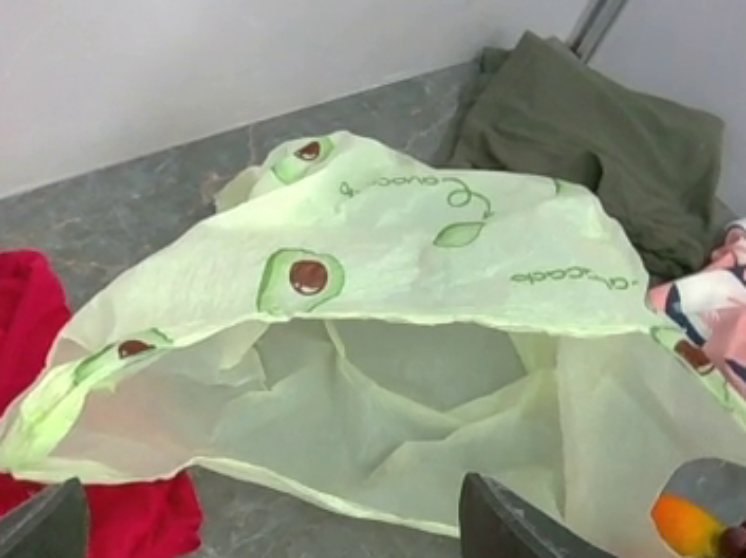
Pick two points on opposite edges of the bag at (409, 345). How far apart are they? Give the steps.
Physical size ≈ 24.5 cm
Opposite edges: (378, 519), (441, 169)
Size in pixels = √((441 - 378)² + (519 - 169)²) = 356 px
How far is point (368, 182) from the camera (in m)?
0.562
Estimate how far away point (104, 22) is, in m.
0.580
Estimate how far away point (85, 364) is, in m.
0.372
